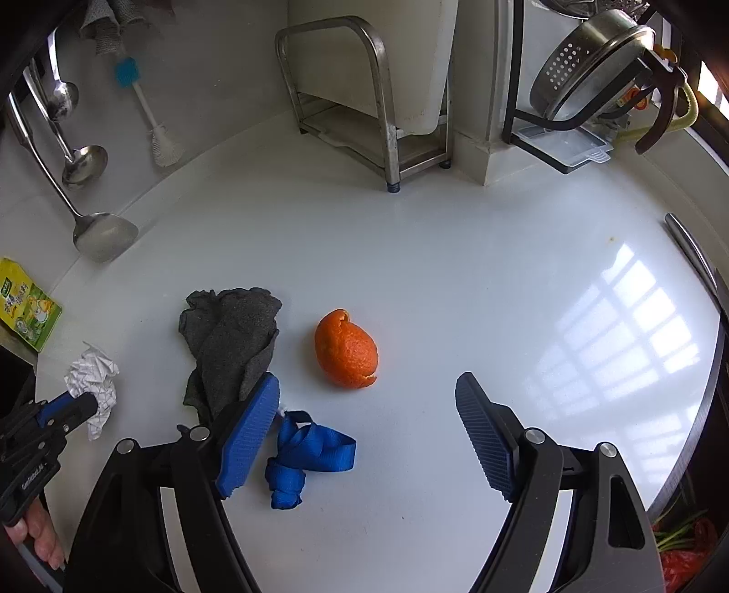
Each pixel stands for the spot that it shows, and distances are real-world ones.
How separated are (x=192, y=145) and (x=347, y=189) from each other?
244 mm

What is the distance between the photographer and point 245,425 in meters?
0.081

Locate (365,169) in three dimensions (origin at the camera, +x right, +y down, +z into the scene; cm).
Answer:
(-0.1, -15.0, 27.3)

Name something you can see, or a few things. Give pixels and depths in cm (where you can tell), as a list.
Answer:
- orange peel [346,349]: 15.3 cm
- knotted blue strap [303,459]: 13.0 cm
- metal rack [384,99]: 16.5 cm
- green box [28,310]
- dark grey cloth [233,338]: 16.5 cm

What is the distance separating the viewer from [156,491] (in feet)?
0.179

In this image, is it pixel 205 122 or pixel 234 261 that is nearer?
pixel 234 261

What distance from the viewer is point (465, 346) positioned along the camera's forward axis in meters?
0.171

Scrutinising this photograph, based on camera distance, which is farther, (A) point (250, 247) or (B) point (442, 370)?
(A) point (250, 247)

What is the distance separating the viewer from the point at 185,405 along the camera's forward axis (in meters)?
0.157

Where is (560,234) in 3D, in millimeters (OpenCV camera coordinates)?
(177, -70, 203)

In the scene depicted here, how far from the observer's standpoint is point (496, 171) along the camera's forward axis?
0.231m

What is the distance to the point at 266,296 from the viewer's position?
0.188 metres

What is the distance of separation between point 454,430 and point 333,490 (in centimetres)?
7.9

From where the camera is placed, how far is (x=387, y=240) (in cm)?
22.0

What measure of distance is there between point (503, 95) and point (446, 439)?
0.276 meters

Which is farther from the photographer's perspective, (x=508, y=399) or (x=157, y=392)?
(x=157, y=392)

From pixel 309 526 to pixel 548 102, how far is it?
351 mm

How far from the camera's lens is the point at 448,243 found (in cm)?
21.1
